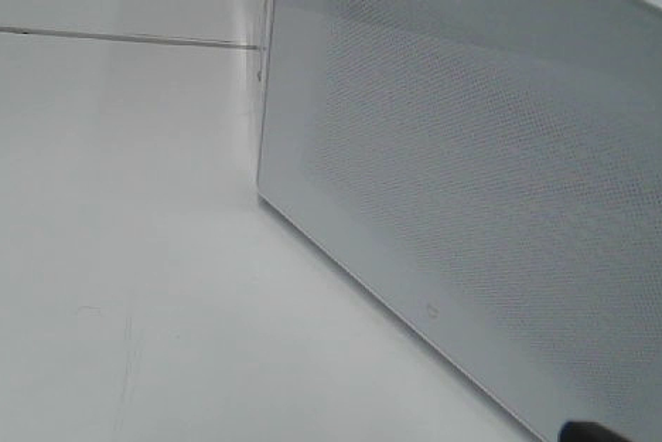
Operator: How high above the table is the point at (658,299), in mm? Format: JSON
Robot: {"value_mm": 143}
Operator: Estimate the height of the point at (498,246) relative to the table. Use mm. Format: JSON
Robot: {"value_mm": 112}
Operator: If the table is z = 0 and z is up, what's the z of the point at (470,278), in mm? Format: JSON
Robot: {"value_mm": 80}
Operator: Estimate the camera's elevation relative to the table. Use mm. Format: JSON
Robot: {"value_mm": 369}
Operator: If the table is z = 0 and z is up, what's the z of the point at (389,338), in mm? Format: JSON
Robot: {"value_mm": 0}
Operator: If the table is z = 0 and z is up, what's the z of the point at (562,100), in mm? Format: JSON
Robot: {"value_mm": 200}
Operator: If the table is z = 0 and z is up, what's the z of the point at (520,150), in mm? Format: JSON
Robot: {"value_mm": 168}
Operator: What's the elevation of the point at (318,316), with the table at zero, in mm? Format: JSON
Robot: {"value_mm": 0}
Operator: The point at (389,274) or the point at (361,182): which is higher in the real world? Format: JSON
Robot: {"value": "point at (361,182)"}
